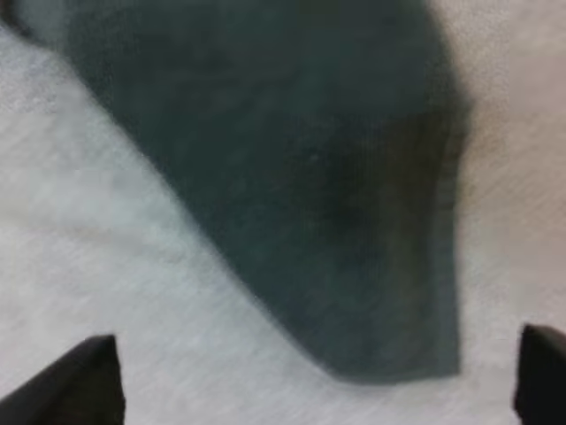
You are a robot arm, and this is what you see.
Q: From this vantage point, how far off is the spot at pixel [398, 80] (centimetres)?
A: Along the camera's viewing axis, the spot at pixel [398, 80] is 26.4 centimetres out.
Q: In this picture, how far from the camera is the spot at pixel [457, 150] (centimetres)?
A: From where the picture was taken, the spot at pixel [457, 150] is about 27.8 centimetres away.
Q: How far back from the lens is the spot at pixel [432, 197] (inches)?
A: The depth of the spot at pixel [432, 197] is 11.2 inches.
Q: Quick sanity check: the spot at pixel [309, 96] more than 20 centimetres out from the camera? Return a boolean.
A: true
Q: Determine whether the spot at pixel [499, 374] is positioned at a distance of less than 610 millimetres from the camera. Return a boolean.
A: true
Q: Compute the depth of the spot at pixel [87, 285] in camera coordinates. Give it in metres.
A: Measured from the camera, the spot at pixel [87, 285] is 0.312 metres away.
